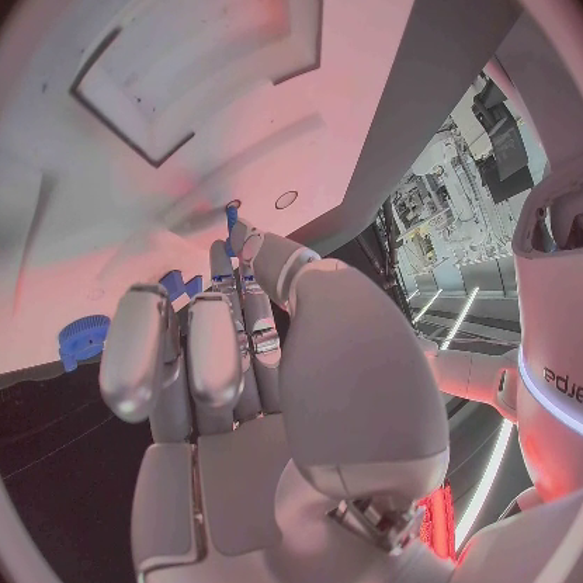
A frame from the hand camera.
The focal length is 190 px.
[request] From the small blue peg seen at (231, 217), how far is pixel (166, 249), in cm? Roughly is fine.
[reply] 6 centimeters
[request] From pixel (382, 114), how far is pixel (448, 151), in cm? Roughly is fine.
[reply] 293 centimeters
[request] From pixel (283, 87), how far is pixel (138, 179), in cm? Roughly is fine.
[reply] 8 centimeters
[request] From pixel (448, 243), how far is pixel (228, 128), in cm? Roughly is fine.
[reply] 389 centimeters
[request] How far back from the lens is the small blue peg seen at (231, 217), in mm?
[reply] 127 millimeters
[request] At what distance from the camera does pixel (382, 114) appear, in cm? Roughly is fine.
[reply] 13 centimeters
